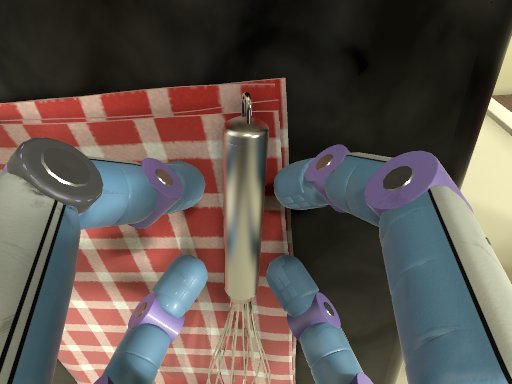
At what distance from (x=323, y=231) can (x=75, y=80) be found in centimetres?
15.5

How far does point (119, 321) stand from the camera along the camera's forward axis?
0.900 feet

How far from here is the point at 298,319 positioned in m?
0.167

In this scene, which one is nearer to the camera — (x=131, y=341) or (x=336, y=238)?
(x=131, y=341)

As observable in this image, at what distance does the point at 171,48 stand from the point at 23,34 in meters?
0.066

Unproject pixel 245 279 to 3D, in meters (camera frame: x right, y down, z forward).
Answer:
(-0.006, 0.049, 0.188)

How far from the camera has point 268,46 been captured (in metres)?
0.142

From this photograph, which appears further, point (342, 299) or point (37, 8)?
point (342, 299)

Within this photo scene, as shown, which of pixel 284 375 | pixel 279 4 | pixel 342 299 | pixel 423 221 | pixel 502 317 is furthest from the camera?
pixel 284 375

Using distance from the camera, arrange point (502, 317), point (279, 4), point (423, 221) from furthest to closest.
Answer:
point (279, 4), point (423, 221), point (502, 317)

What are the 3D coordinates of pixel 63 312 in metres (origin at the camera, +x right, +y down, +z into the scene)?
(-0.037, 0.023, 0.065)

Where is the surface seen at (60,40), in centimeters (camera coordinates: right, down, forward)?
(-8.6, -6.7, 14.7)

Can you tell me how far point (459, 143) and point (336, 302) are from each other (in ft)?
0.455

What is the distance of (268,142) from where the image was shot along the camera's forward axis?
16.3cm

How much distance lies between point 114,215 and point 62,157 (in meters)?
0.023

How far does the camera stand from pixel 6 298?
2.16 inches

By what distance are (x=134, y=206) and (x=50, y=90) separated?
9.7 cm

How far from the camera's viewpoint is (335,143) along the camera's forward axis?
16.8cm

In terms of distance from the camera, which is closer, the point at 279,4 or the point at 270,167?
the point at 279,4

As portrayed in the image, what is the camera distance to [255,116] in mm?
156

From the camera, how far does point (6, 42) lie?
0.490 feet

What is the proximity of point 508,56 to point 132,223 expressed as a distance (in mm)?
1161

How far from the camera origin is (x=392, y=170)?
0.095m
